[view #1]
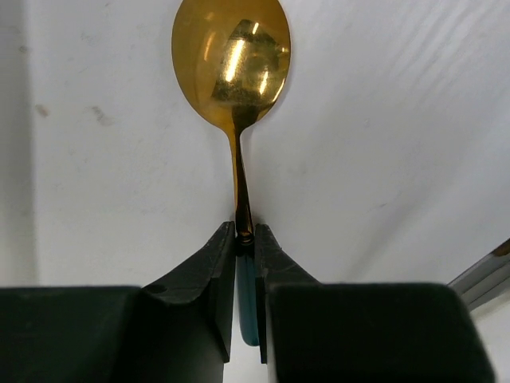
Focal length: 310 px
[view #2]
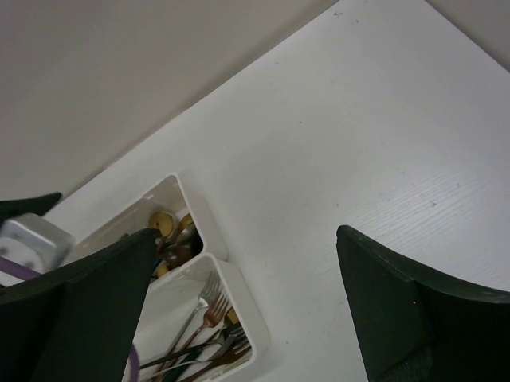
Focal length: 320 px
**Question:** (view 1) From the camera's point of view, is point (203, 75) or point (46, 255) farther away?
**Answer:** point (46, 255)

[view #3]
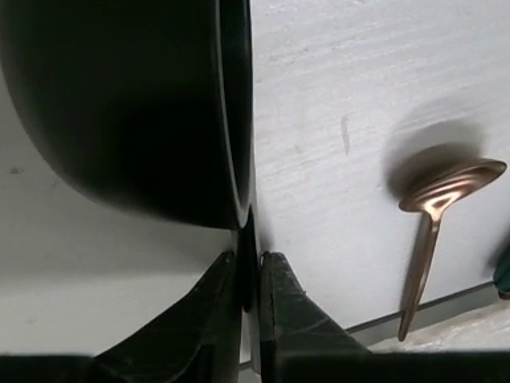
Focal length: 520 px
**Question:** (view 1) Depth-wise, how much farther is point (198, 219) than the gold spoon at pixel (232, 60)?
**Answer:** 2.0 in

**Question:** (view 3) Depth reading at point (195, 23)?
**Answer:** 2.9 in

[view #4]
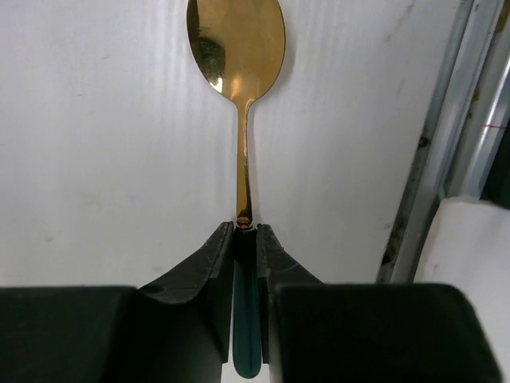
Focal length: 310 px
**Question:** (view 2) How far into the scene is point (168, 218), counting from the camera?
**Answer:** 20.1 in

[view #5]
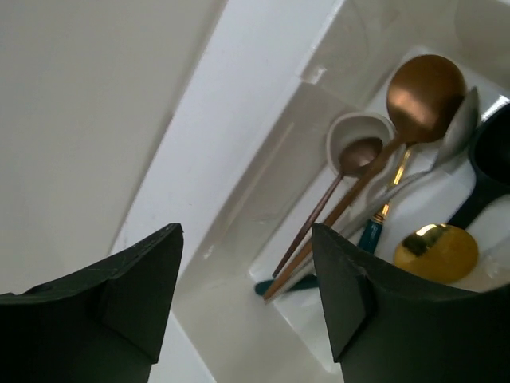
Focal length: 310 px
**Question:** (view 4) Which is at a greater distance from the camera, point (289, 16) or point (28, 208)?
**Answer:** point (28, 208)

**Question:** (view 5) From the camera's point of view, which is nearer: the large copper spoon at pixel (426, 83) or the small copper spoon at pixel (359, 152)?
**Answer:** the large copper spoon

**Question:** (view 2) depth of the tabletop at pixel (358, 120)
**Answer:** 18.7 in

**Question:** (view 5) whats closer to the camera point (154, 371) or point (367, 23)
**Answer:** point (154, 371)

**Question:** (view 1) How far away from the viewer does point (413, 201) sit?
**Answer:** 5.2 in

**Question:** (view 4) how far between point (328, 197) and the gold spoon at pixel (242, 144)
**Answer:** 1.9 in

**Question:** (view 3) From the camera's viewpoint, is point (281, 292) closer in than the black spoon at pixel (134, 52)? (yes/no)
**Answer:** no

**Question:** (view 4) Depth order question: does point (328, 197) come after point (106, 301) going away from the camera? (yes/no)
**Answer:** yes

